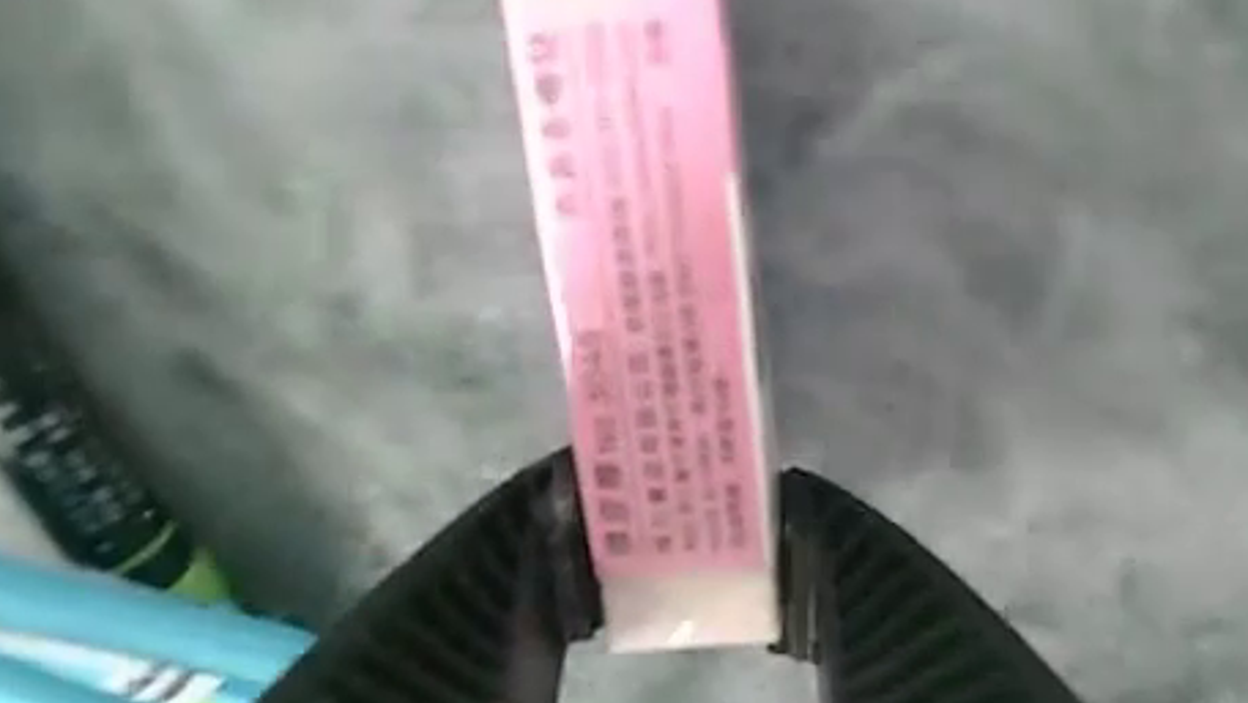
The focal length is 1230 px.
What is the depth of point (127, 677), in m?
0.135
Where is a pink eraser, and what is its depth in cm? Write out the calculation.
Location: (644, 250)
Edges: (551, 307), (752, 282)
Apparent size = sqrt((752 - 551)**2 + (307 - 282)**2) = 203 px
Real size ~ 1.8 cm
Depth = focal length * real size / apparent size = 1230 * 1.8 / 203 = 10.9 cm
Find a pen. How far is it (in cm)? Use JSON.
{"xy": [20, 400], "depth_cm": 13.6}
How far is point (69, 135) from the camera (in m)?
0.123
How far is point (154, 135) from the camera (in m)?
0.122
